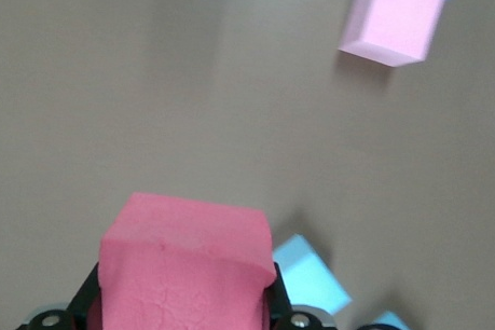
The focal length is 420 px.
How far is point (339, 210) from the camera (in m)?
0.444
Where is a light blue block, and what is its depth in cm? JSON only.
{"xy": [311, 284], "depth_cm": 38.9}
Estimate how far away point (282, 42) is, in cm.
43.0
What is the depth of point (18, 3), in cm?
42.2
